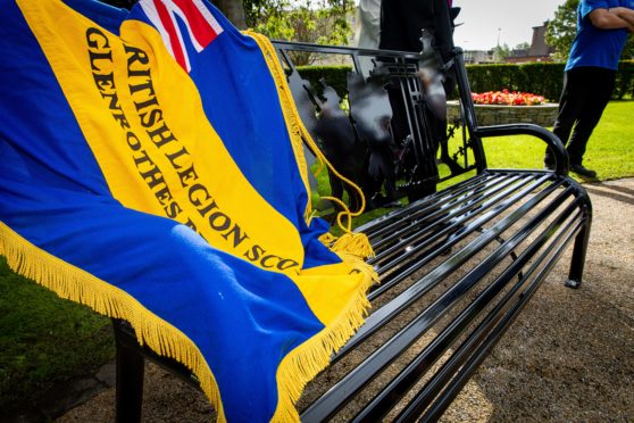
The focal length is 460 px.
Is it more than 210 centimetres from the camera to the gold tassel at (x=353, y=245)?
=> no
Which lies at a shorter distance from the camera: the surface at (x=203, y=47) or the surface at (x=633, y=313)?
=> the surface at (x=203, y=47)
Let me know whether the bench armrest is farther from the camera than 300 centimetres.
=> no
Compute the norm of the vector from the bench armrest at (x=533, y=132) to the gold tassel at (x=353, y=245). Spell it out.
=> ninety-nine centimetres
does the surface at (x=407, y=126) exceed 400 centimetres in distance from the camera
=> no
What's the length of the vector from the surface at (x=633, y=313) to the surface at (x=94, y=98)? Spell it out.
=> one hundred seventy-eight centimetres
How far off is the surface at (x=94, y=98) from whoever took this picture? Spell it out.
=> one hundred four centimetres
